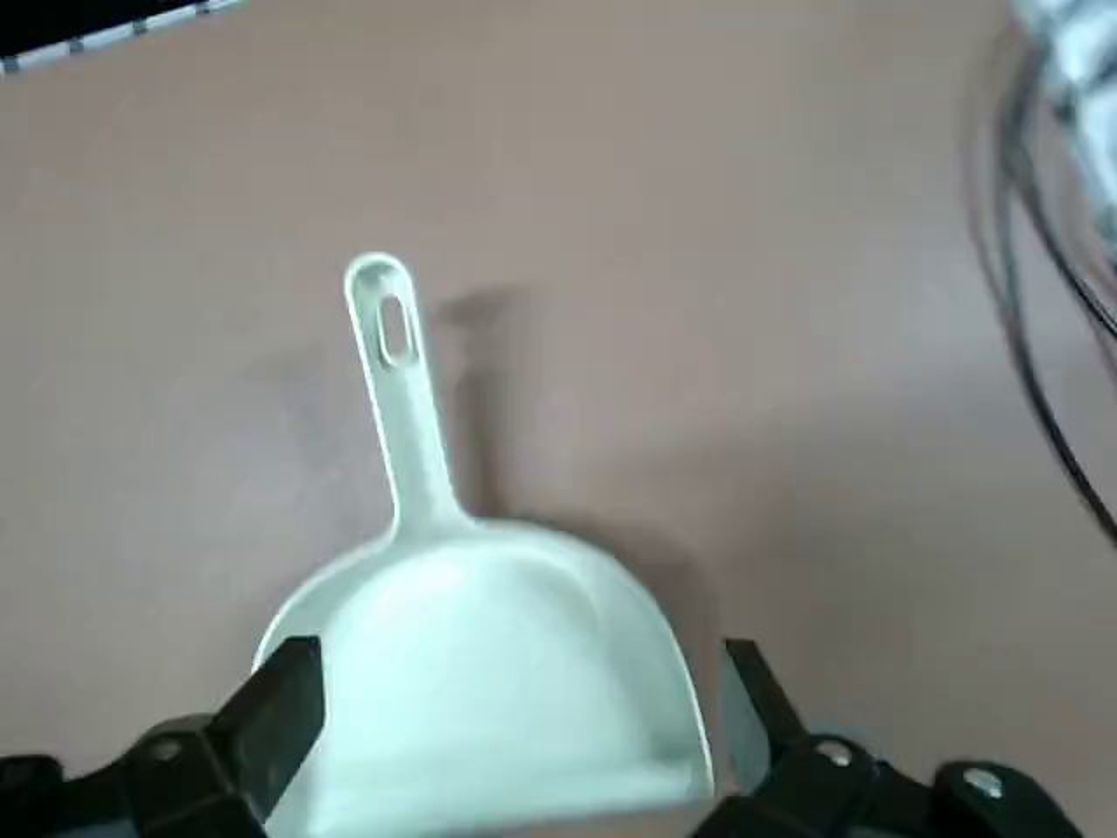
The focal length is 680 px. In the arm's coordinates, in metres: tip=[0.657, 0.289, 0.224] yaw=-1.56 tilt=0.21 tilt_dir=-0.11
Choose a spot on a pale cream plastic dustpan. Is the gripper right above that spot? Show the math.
Pale cream plastic dustpan: pixel (510, 688)
Going straight down, the gripper lands at: (543, 551)
Gap right in the image ≈ -0.019 m
Gap up in the image ≈ -0.075 m
Image right, in the arm's axes = (cos(yaw), sin(yaw)) = (cos(-1.56), sin(-1.56)) = (0.011, -1.000)
Image up, in the arm's axes = (-sin(yaw), cos(yaw)) = (1.000, 0.011)
Move = gap right * image right + gap up * image up = -0.019 * (0.011, -1.000) + (-0.075) * (1.000, 0.011) = (-0.075, 0.018) m
New position = tip + move = (0.657, 0.289) + (-0.075, 0.018) = (0.582, 0.307) m
Length of the move = sqrt((-0.075)^2 + 0.018^2) = 0.077 m
Lined up (within 0.02 m)? 0.077 >= 0.02, so no
